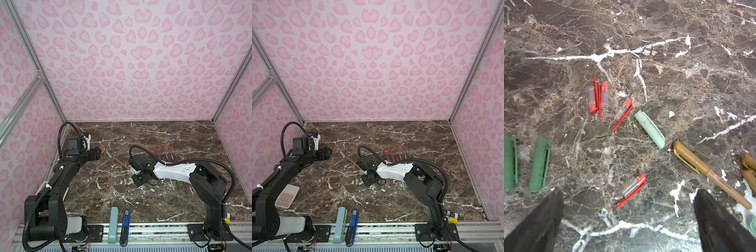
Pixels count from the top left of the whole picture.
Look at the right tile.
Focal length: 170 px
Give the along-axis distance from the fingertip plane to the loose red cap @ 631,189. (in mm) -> Approx. 81 mm.
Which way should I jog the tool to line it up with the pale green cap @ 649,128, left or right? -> From what I can see, right.
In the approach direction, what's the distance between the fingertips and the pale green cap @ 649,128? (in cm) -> Around 13 cm forward.
